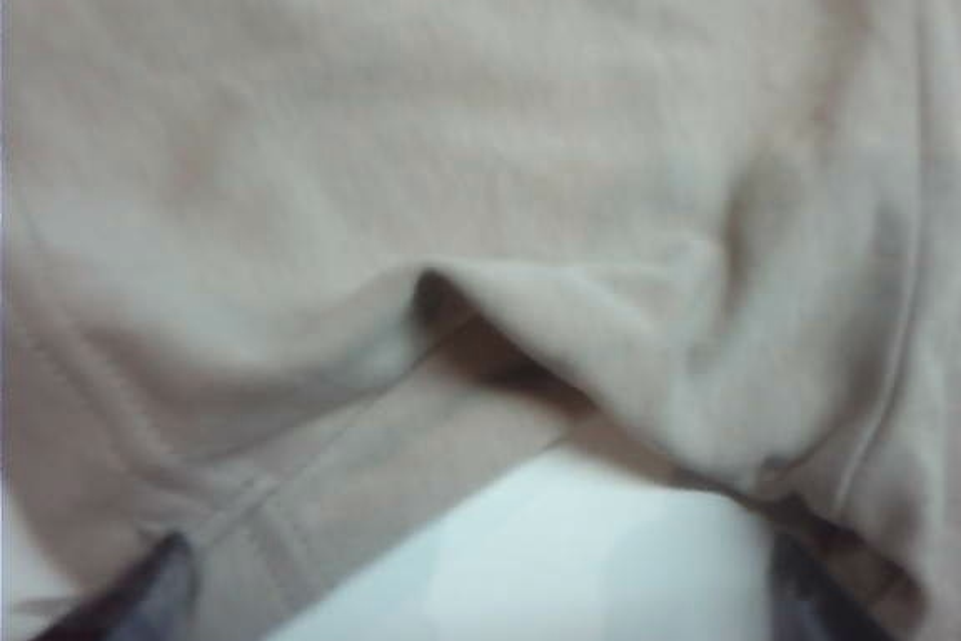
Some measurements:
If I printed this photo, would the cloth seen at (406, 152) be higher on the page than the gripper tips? Yes.
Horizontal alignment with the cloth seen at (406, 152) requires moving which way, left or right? Left.
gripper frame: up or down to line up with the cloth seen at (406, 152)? Up.
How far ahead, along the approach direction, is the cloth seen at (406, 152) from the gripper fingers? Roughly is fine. 6 centimetres.
